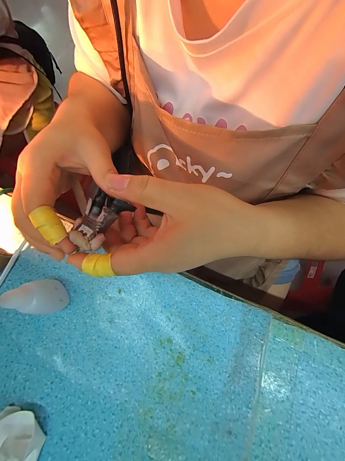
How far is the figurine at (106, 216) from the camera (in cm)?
14.7
